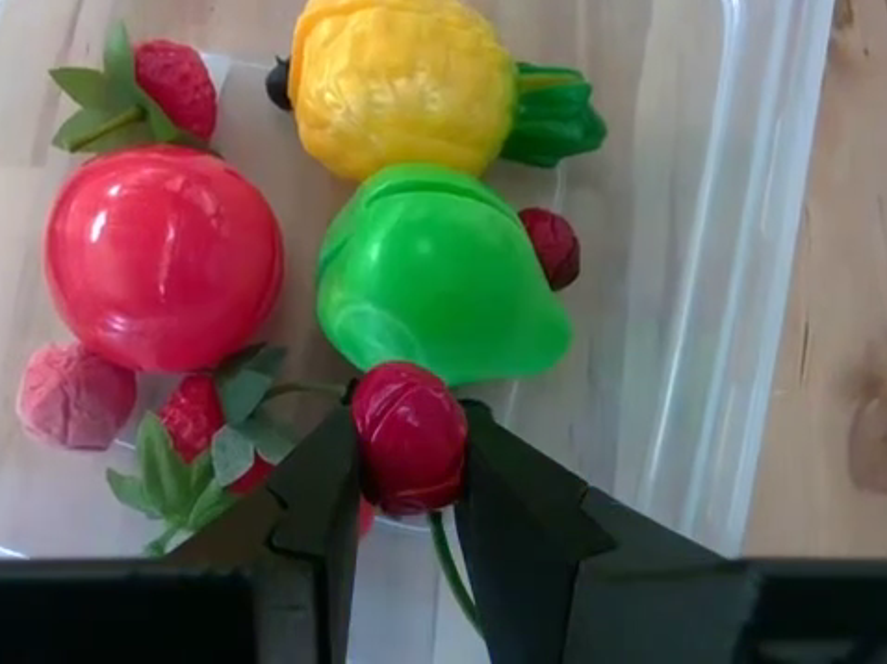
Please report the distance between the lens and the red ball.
About 129 mm.
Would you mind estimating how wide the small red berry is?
Something like 17 mm.
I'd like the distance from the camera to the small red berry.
That's 89 mm.
